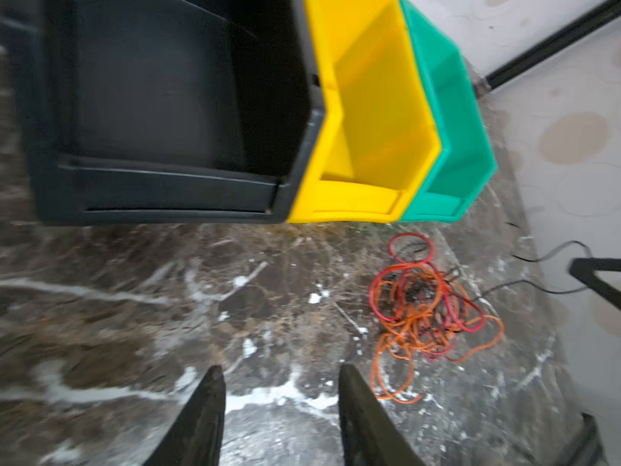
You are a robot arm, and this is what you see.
- Out of the black plastic bin at (168, 96) and the green plastic bin at (463, 169), which is farther from where the gripper's fingertips are?
- The green plastic bin
- From the camera's view, does the yellow bin at (378, 148) sit to the right or to the left of the black plastic bin at (168, 96)?
- Right
